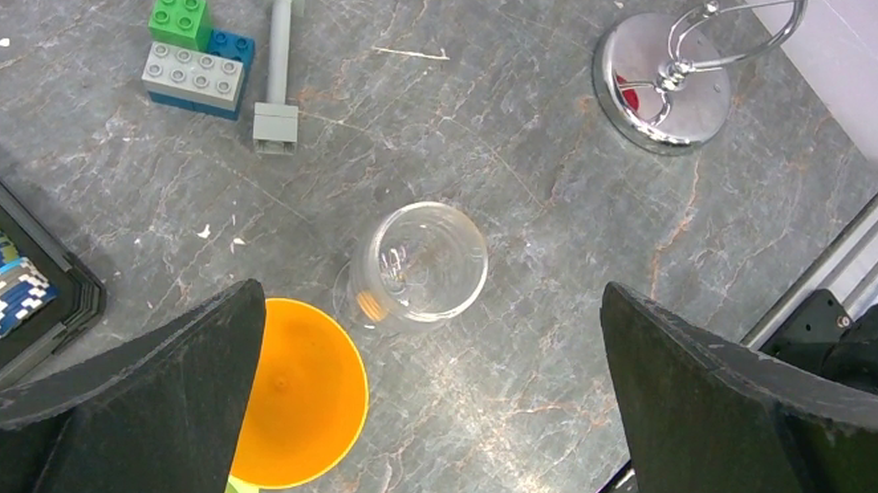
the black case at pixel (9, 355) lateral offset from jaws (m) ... left by 0.252
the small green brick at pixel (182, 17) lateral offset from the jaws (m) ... left by 0.178
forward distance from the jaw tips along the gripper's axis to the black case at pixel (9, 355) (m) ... 0.074
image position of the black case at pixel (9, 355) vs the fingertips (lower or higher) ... lower
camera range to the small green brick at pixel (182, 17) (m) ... 0.398
